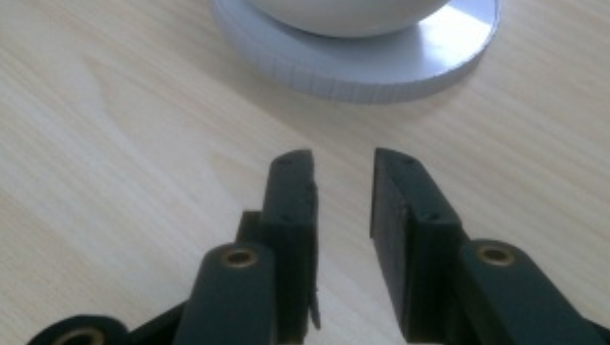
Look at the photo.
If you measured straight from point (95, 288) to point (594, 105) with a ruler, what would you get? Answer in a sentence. It comes to 0.259 m.
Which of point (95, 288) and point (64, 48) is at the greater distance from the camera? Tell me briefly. point (64, 48)
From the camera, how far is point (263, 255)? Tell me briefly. 0.072 m from the camera.
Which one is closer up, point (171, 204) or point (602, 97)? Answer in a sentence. Point (171, 204) is closest.
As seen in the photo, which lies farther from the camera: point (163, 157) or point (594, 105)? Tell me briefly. Farther: point (594, 105)
